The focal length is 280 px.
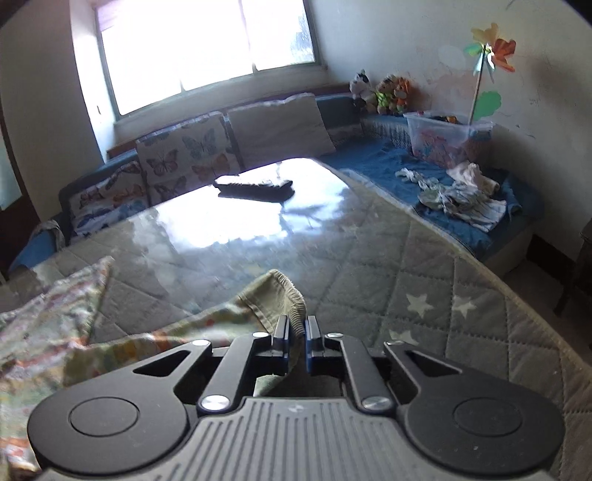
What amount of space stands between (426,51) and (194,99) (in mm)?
1955

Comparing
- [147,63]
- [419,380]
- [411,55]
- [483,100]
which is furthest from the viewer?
[147,63]

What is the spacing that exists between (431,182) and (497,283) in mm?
1001

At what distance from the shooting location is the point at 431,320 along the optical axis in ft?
0.608

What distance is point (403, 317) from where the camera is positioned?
0.194 m

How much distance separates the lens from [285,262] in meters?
0.280

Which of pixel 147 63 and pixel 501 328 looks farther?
pixel 147 63

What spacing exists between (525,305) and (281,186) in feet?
1.205

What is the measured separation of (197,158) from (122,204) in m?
0.566

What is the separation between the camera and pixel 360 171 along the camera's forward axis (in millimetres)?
1334

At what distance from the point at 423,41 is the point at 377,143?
0.783 meters

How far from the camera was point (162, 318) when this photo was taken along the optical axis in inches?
9.47

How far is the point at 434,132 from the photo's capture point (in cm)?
111.8

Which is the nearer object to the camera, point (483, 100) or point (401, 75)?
point (483, 100)

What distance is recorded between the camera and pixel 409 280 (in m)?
0.225

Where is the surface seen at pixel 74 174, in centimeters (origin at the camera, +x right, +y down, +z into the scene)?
(-165.7, -61.7, 147.5)

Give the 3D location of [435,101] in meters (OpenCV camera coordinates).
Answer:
(0.838, -0.932, 1.303)

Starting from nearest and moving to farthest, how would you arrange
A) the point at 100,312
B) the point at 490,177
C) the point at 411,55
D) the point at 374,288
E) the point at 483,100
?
the point at 374,288 < the point at 100,312 < the point at 483,100 < the point at 490,177 < the point at 411,55

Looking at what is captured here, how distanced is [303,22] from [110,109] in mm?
2113

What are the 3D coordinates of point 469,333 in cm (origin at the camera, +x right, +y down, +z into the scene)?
(13.0, 5.8, 17.0)

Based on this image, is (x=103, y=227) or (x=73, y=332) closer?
(x=73, y=332)

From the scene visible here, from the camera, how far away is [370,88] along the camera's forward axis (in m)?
1.757

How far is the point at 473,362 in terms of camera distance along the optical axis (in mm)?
151
